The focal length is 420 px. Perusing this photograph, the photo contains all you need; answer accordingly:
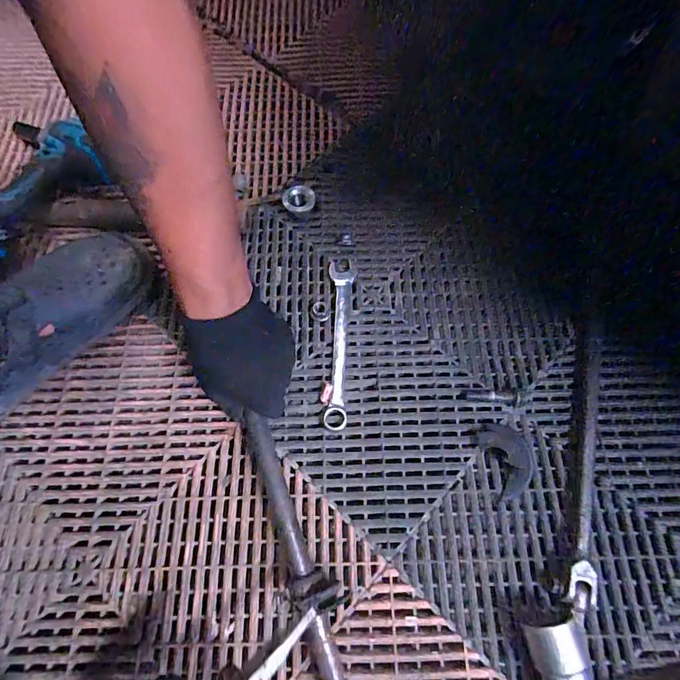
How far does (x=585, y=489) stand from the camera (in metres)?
0.413

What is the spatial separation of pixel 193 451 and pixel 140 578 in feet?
0.397

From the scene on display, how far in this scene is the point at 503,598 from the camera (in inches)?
15.29

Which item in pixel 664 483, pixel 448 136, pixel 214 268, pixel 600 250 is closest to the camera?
pixel 214 268

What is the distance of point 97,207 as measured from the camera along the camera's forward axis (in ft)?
1.742

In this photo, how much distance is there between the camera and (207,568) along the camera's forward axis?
398mm

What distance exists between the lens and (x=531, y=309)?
0.510m

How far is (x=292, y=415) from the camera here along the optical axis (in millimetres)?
459

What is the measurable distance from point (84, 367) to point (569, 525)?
537 millimetres

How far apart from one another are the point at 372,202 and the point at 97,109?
39.2 cm

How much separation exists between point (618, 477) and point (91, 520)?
0.527 metres

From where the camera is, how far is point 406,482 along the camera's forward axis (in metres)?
0.429

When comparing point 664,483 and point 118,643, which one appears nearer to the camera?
point 118,643

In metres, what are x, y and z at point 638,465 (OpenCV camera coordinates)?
(0.305, 0.128, 0.432)

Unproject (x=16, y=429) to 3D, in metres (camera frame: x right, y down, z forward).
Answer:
(-0.347, 0.096, 0.454)

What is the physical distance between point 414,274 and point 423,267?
1.6cm

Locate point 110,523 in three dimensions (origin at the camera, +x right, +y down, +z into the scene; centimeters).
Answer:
(-22.5, 18.0, 41.5)

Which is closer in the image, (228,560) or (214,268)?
(214,268)

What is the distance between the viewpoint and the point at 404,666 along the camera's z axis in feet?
1.208

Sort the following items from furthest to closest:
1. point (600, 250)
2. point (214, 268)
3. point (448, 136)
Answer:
point (448, 136), point (600, 250), point (214, 268)

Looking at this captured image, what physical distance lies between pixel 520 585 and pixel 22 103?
3.018 feet

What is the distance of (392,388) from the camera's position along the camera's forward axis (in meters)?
0.465

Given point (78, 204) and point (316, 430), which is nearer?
point (316, 430)
